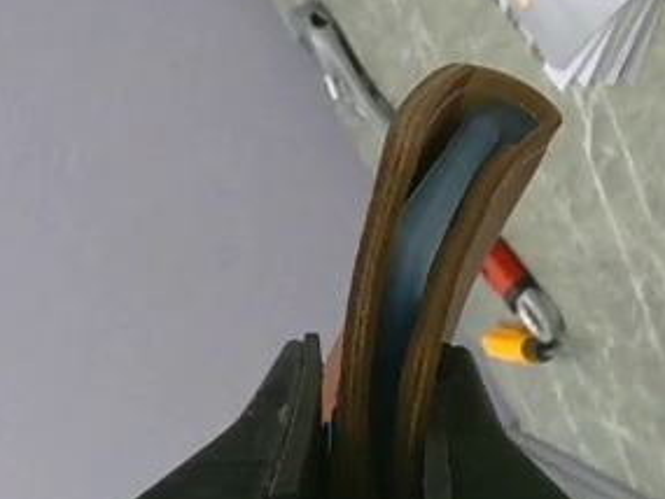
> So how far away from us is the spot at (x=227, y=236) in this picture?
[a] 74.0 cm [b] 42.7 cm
[a]
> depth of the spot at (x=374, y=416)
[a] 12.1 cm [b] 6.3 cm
[a]
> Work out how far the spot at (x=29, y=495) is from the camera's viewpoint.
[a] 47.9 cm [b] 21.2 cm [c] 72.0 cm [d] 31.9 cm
[c]
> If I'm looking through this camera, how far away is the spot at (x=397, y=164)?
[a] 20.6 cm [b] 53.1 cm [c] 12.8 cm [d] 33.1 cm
[c]
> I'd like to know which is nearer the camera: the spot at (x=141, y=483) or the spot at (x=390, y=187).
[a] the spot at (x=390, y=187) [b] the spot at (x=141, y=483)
[a]
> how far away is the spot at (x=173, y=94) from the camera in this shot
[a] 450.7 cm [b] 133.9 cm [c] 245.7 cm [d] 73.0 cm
[d]
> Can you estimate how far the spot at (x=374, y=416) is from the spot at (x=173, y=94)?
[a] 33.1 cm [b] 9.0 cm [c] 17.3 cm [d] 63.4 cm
[d]
